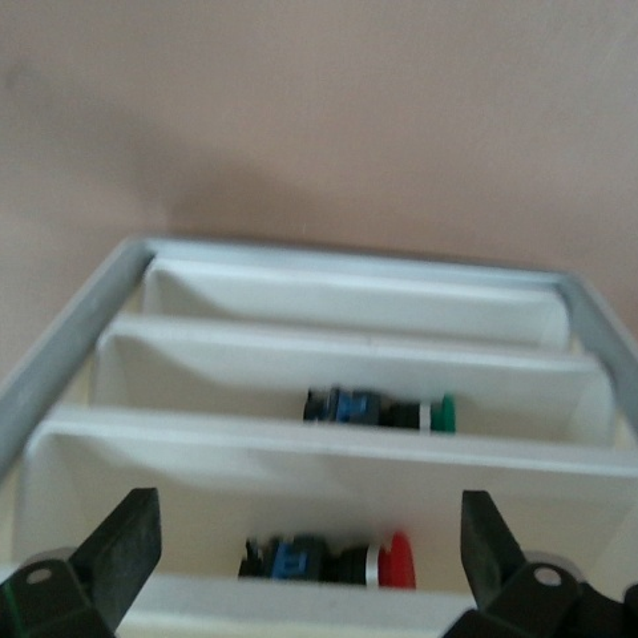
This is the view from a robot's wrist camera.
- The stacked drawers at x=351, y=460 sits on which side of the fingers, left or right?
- That's right.
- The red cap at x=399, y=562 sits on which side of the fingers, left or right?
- That's right.
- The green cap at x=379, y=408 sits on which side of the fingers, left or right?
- That's right.
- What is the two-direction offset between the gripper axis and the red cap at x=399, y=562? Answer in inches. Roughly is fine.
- You'd move 1 inch to the right and 2 inches down.
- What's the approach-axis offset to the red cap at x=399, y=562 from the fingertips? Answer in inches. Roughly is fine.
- Around 2 inches to go.
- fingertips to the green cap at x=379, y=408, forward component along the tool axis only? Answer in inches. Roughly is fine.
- 4 inches more.
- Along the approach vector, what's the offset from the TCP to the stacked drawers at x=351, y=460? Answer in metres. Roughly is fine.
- Around 0.04 metres to go.
